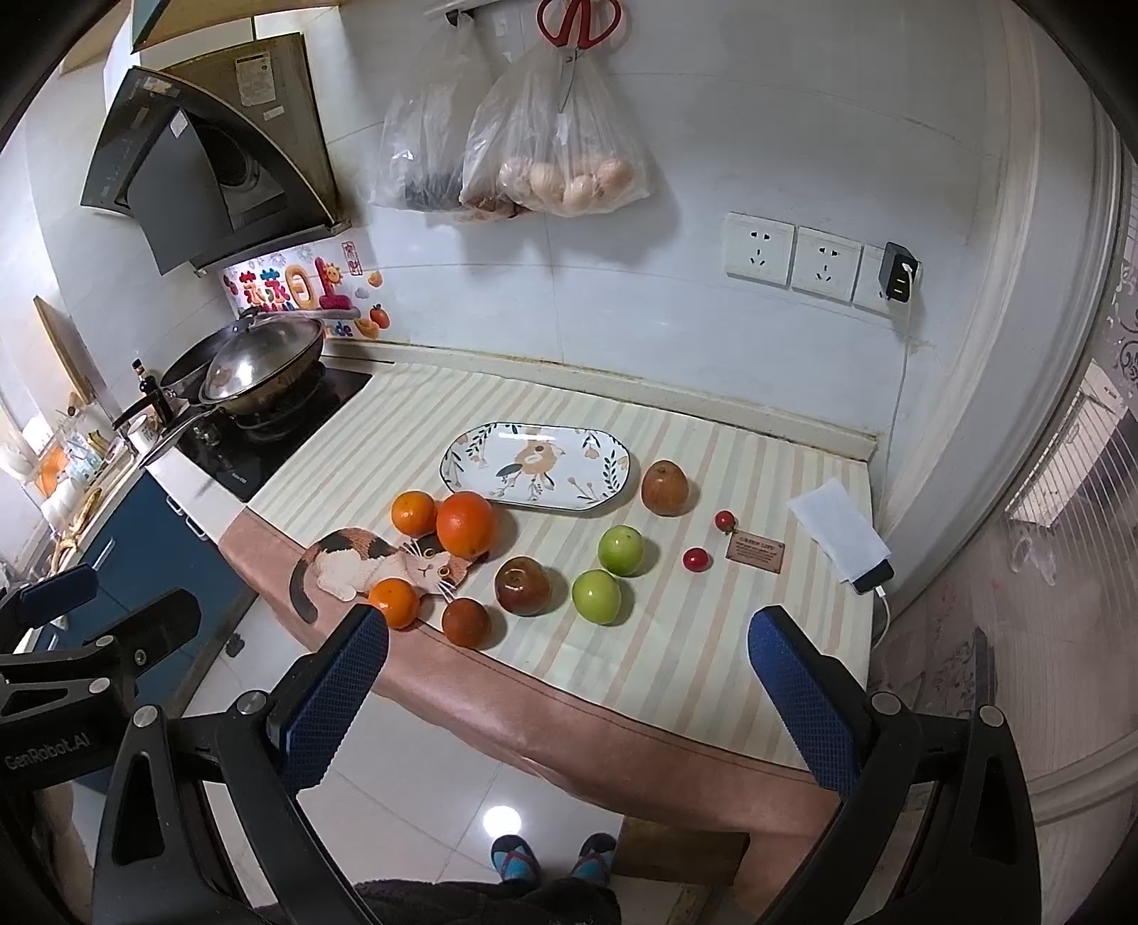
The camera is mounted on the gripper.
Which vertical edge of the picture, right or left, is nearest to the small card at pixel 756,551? Right.
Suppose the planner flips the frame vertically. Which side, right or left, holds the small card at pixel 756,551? Right.
